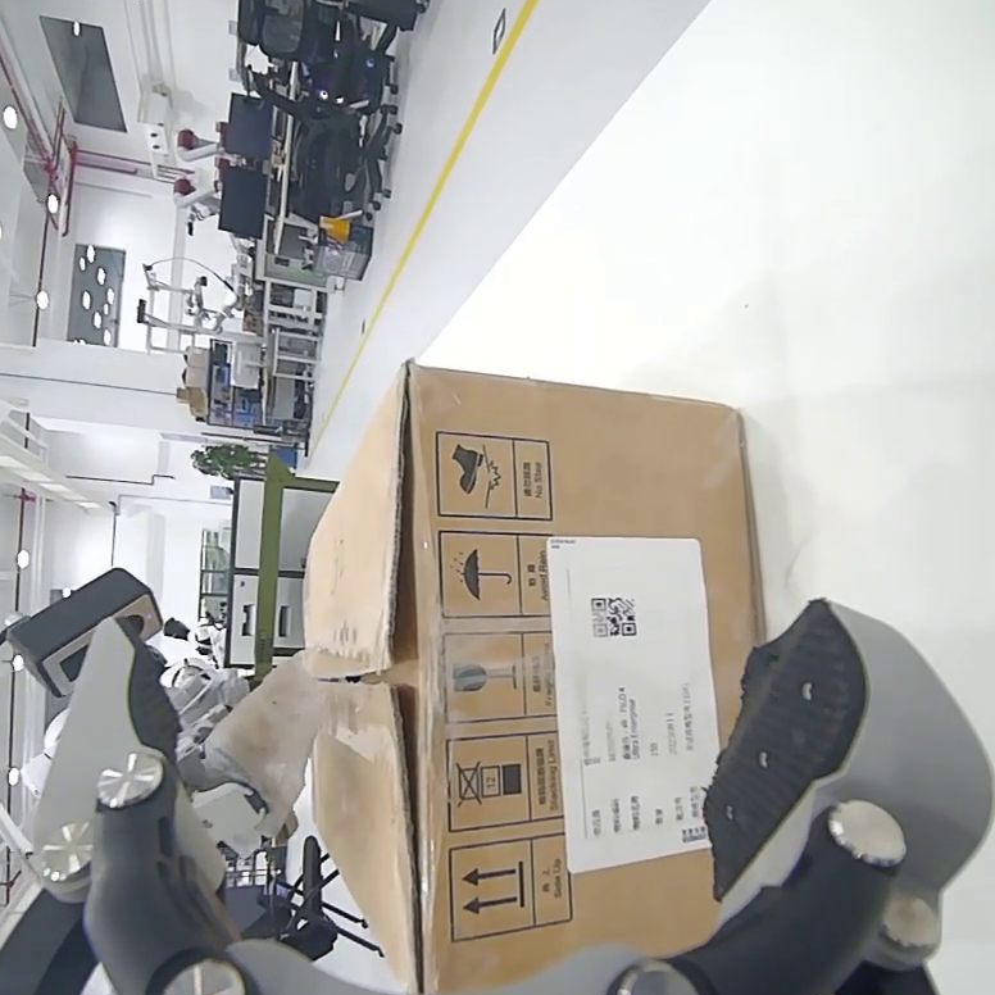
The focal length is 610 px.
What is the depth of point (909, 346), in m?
0.208
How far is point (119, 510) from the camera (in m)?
6.315
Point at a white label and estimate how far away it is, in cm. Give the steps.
Position in the image: (639, 741)
Edges: (623, 539), (647, 860)
Apparent size = √((647 - 623)² + (860 - 539)²) = 322 px
Physical size ≈ 13.1 cm
Depth = focal length × physical size / apparent size = 610 × 13.1 / 322 = 24.8 cm
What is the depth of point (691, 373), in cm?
31.1
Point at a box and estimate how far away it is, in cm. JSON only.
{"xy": [536, 610], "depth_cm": 23.4}
